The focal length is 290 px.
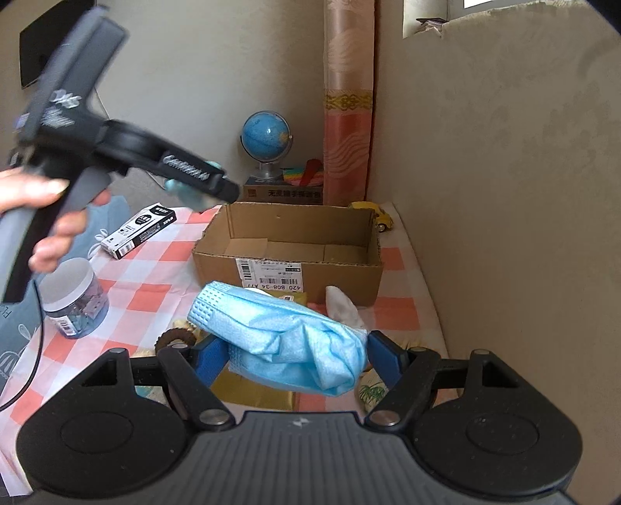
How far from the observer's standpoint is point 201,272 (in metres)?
0.346

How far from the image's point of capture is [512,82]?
0.156m

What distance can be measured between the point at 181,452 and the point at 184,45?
4.841ft

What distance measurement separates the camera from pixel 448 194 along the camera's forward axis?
1.060 ft

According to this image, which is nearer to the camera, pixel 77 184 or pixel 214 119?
pixel 77 184

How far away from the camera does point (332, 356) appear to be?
11.0 cm

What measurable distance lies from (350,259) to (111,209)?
84.0 cm

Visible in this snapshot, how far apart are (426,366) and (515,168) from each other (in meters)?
0.205

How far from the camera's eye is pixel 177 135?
4.049 feet

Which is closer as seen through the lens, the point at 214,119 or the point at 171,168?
the point at 171,168

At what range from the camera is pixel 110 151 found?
0.411 ft

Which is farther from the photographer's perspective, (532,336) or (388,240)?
(388,240)

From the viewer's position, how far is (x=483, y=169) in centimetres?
23.4

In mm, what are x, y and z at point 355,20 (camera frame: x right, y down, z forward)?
(158, -705, 595)

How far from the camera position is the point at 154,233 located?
1.651 ft

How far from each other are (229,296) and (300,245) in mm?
329

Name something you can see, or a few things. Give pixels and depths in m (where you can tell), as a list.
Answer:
- crumpled blue face mask (280, 338): 0.117 m
- gold pack (256, 389)
- white-lidded jar (74, 299): 0.278 m
- brown ring (175, 338)
- yellow toy car (382, 218)
- checked tablecloth (155, 268): 0.421 m

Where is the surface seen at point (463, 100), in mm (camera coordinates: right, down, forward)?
(187, -190, 254)
